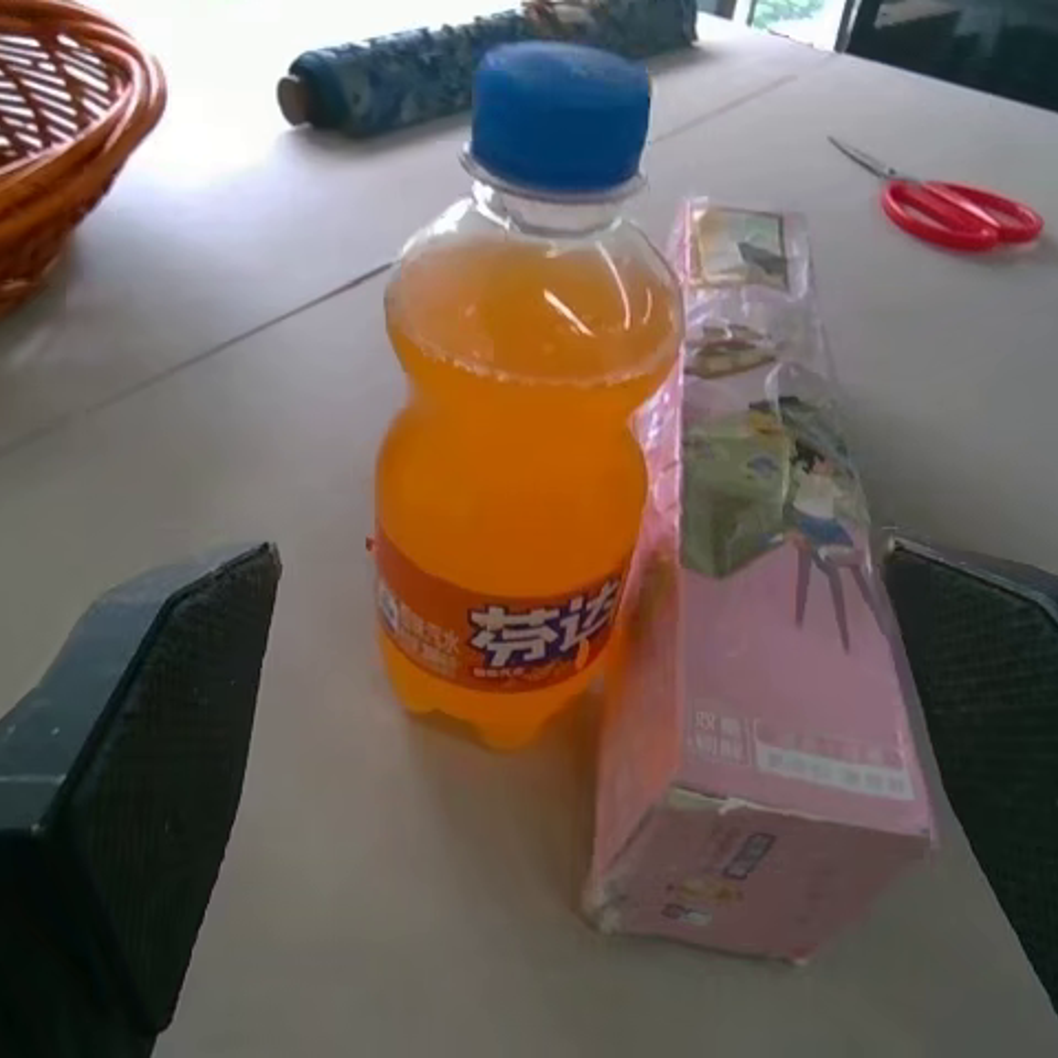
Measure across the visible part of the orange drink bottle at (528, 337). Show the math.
Physical size ~ 13.7 cm
Edge pixels: (446, 713), (591, 50)
Apparent size = sqrt((591 - 446)**2 + (713 - 50)**2) = 679 px
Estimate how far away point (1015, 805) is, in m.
0.08
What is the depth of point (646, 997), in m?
0.18
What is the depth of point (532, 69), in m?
0.13
